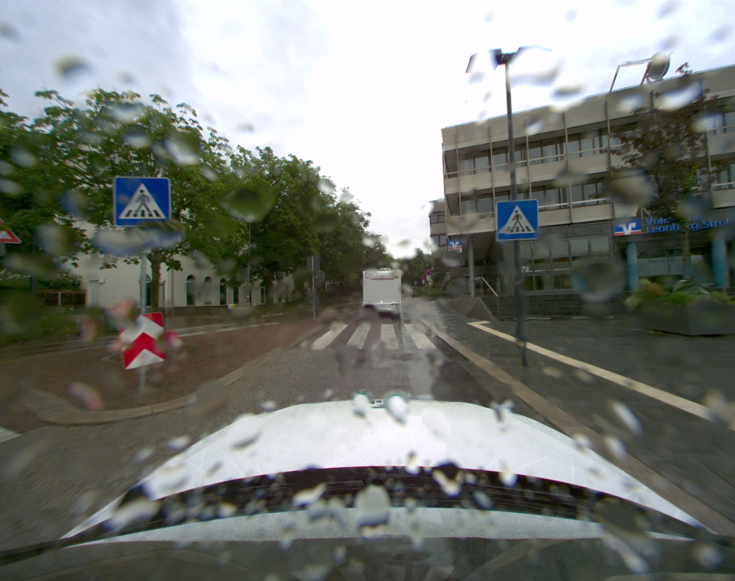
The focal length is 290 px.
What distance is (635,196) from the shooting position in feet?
25.7

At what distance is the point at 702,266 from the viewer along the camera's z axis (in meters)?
15.3

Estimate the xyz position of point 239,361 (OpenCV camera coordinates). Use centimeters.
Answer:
(-280, 154, 645)

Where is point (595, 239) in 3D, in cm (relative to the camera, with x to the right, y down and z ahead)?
(1307, -290, 1621)

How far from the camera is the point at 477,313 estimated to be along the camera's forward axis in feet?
41.1

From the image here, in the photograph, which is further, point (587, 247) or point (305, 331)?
point (587, 247)

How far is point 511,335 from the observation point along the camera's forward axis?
8.09 meters

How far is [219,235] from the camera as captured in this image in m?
8.54

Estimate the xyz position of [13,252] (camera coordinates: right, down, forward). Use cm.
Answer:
(-1401, -150, 1202)

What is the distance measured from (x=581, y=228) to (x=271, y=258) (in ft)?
63.9

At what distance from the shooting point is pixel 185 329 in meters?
4.71

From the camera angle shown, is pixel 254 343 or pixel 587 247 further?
pixel 587 247

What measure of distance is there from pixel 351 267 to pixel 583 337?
28.3 meters

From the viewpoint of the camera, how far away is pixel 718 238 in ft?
48.3

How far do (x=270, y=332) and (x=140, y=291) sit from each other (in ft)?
54.7

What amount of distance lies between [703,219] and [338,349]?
2021 cm

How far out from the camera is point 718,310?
21.5 feet

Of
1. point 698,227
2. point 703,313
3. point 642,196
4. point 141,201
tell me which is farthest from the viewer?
point 698,227

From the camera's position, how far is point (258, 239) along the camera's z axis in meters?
20.5

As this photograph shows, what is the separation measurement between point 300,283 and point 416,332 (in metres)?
30.6

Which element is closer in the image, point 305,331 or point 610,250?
point 305,331

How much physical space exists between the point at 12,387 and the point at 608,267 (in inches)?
889

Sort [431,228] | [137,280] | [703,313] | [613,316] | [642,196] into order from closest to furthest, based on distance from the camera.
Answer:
[703,313] < [642,196] < [613,316] < [137,280] < [431,228]
